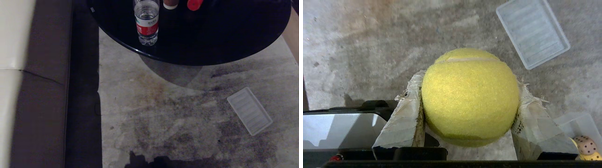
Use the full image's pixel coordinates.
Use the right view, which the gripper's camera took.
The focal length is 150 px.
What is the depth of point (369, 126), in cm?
37.1
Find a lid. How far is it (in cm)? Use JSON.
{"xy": [533, 32], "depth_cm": 57.4}
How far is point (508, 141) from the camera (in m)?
0.595
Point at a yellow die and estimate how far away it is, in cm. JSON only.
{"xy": [592, 156], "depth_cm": 51.6}
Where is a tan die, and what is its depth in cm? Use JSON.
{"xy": [585, 144], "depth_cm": 52.2}
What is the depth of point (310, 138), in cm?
38.7
